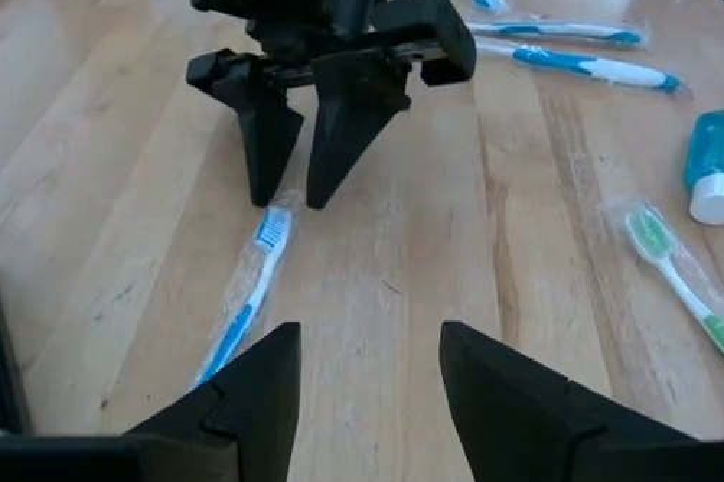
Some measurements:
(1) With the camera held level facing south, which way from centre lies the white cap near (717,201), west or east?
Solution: west
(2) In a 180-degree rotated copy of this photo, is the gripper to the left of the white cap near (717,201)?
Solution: no
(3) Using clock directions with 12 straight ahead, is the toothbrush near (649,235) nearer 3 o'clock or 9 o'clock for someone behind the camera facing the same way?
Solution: 3 o'clock
